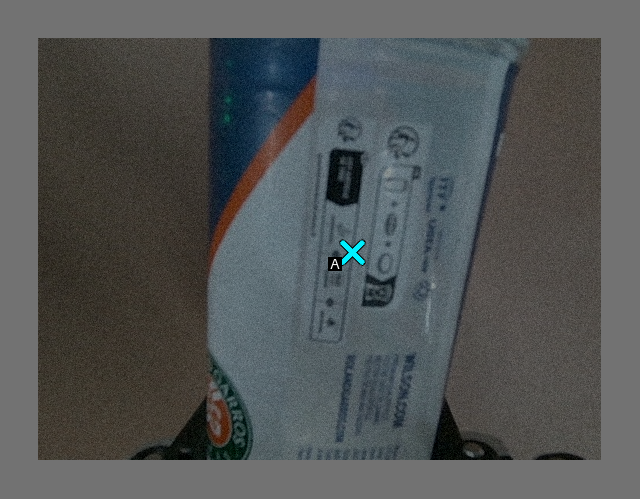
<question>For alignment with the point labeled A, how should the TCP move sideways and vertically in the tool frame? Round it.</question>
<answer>right: 0.01 meters, up: 0.06 meters</answer>
